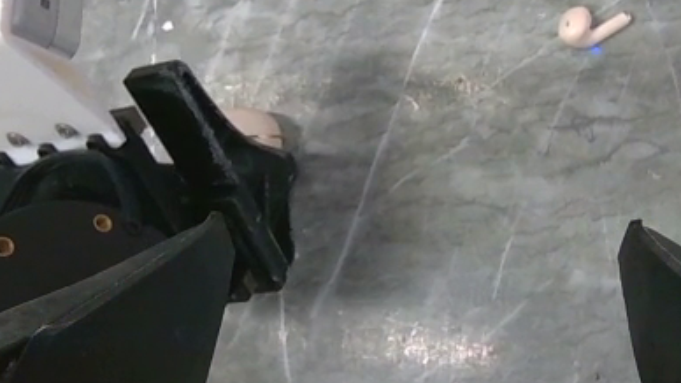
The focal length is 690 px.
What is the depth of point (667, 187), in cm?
30.4
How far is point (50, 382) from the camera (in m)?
0.08
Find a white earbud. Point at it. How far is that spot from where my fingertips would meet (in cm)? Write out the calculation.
Where the fingertips would meet: pixel (421, 242), depth ≈ 14.9 cm
White earbud: pixel (576, 27), depth ≈ 30.6 cm
Forward = object depth - fingertip depth = 30.6 - 14.9 = 15.7 cm
Right of the fingertips ≈ 6.3 cm
Down from the fingertips ≈ -7.5 cm
Total distance = sqrt(forward^2 + right^2 + down^2) = sqrt(15.7^2 + 6.3^2 + (-7.5)^2) = 18.5 cm
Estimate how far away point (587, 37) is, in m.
0.31
